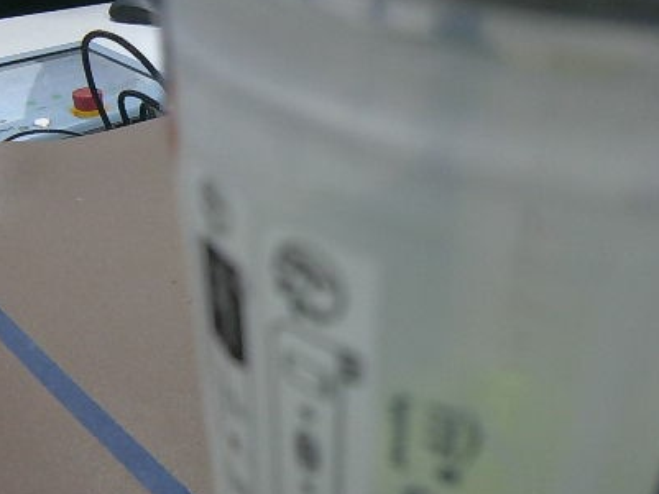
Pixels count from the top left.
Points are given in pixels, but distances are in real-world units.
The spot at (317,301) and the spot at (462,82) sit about 1.9 inches from each other.
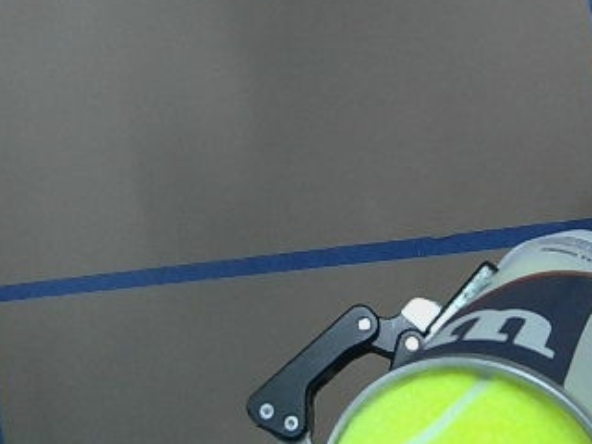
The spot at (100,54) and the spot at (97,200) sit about 3.4 inches from each other.
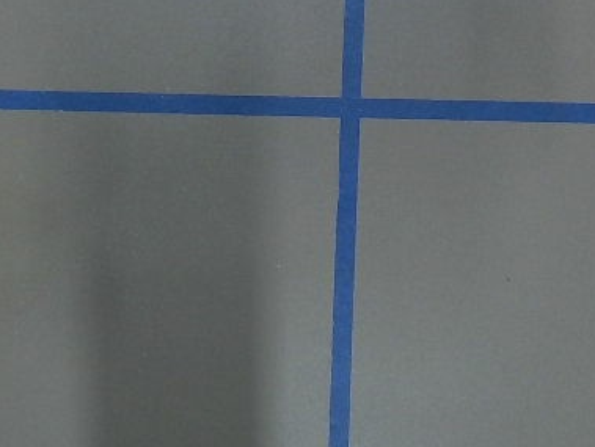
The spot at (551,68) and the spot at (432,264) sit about 4.5 inches from each other.
